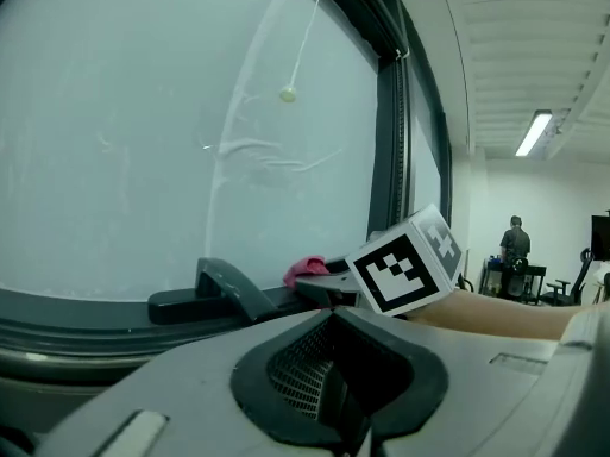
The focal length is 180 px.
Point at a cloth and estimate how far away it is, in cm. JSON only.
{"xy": [305, 267], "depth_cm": 22.6}
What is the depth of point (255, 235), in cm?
24.0
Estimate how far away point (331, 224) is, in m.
0.362
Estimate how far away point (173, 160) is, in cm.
15.7
